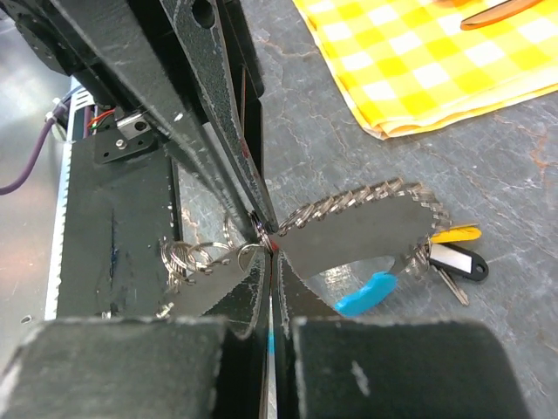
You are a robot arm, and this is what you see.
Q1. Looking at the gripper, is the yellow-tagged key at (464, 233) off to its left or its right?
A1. Right.

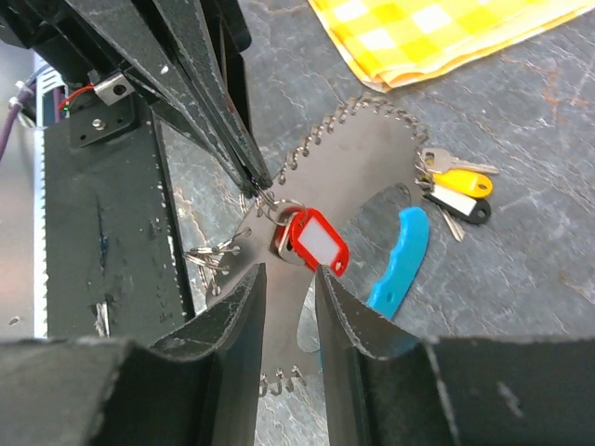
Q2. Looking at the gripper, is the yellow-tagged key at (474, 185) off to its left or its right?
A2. Right.

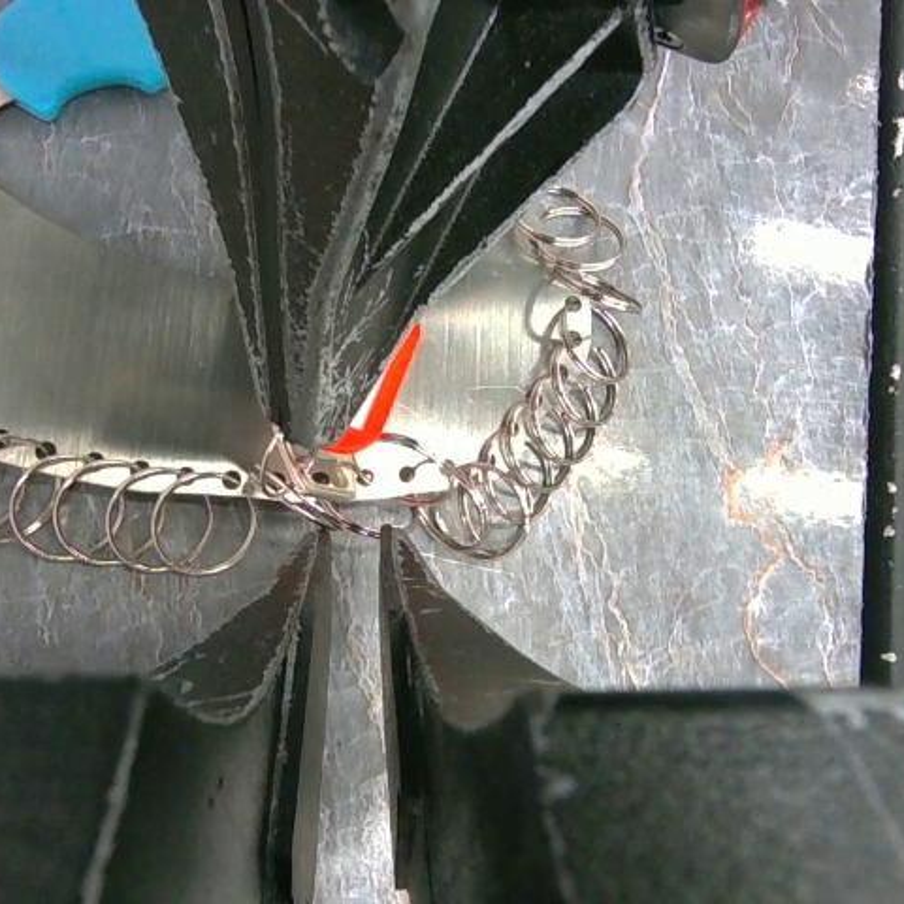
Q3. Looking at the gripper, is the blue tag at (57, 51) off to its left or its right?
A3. Left.

